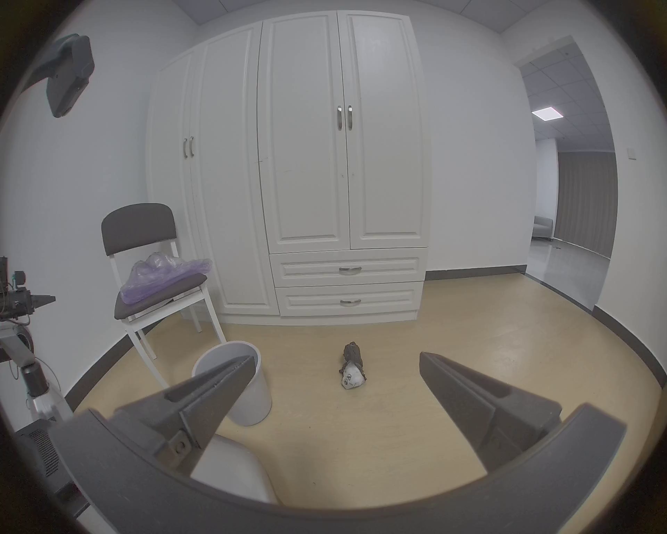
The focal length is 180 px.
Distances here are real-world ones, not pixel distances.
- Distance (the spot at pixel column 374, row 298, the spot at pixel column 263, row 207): 723 millimeters
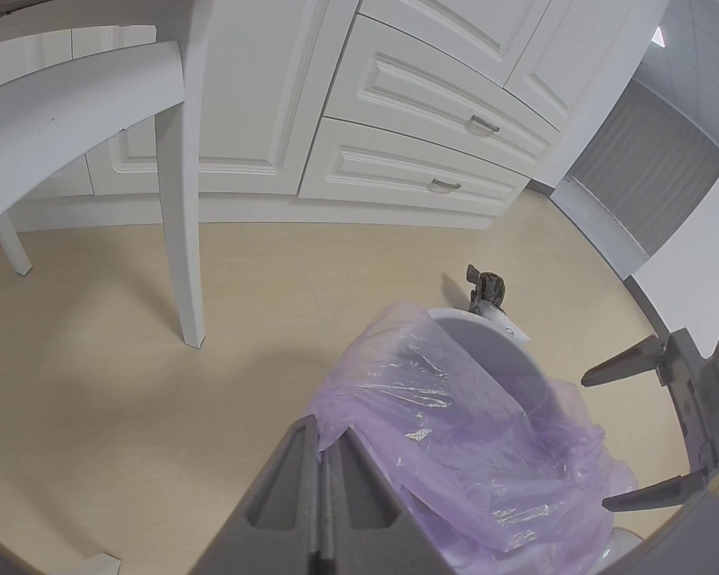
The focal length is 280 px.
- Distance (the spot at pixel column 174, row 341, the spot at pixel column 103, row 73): 386 millimeters
